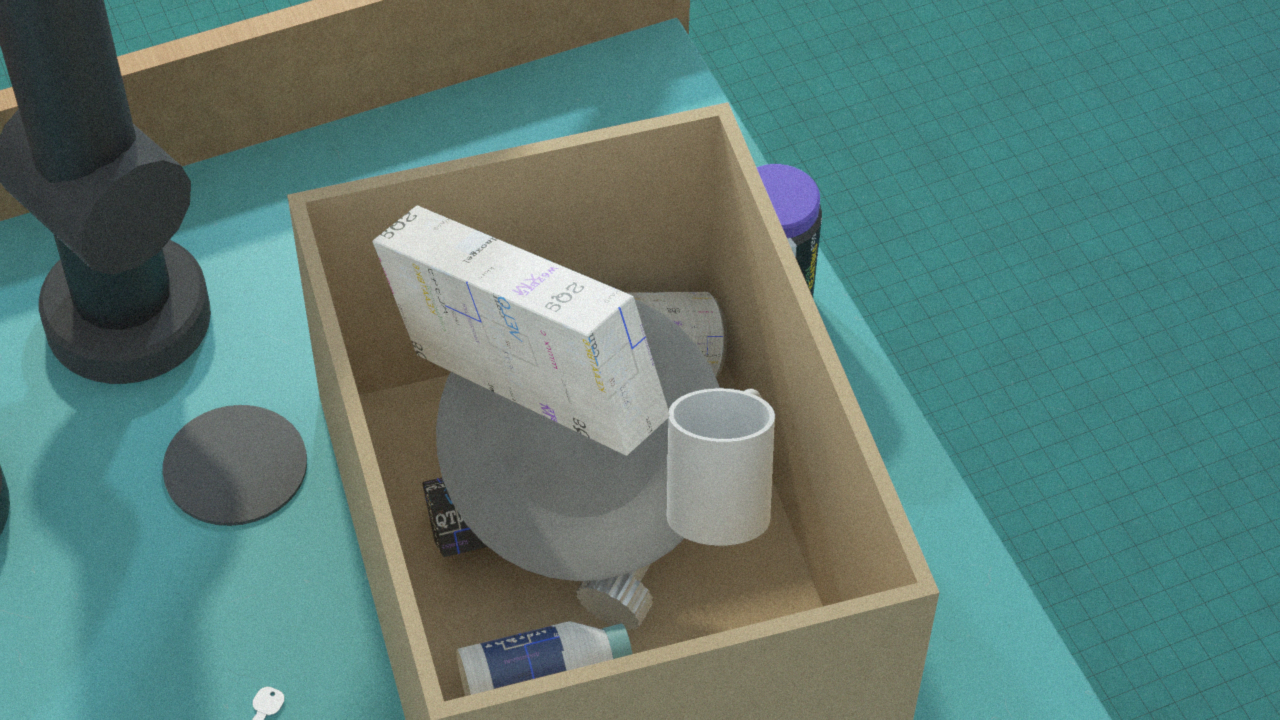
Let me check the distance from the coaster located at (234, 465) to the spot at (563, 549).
0.27 meters
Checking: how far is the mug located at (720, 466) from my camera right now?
1.50 meters
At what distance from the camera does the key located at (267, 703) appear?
1.59 meters
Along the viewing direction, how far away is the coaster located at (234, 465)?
1.70 meters
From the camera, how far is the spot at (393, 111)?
1.91 meters
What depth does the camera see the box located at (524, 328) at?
1.45 meters
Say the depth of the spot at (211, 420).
1.73 meters
